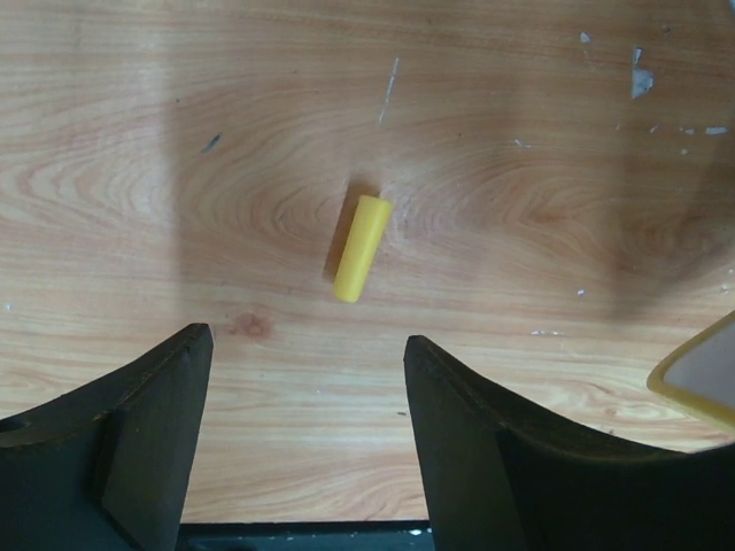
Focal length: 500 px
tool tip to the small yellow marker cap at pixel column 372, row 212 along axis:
5 cm
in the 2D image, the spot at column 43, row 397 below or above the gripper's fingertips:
below
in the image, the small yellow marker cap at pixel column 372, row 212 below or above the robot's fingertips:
above
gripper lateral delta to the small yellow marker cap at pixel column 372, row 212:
2 cm to the right
